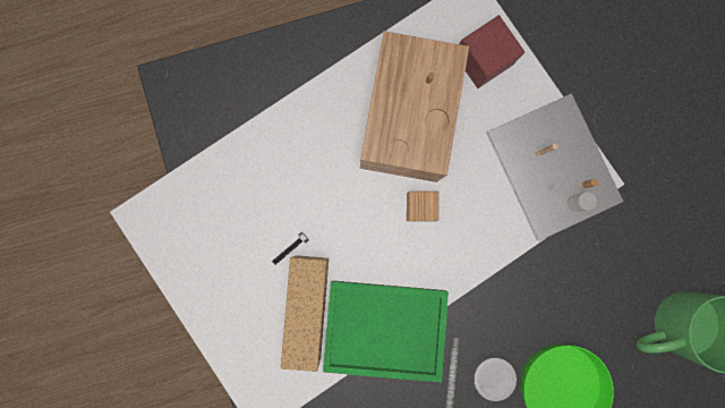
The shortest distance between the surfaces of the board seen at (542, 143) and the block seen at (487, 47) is 5.2 centimetres.
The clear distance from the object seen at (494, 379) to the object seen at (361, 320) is 3.5 centimetres.
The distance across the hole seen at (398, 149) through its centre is 2.1 centimetres.
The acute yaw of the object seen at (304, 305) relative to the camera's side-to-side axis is 85 degrees.
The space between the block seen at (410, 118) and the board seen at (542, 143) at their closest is 4.9 centimetres.
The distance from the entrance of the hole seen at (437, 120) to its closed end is 0.7 centimetres.
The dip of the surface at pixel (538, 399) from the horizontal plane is 0 degrees.
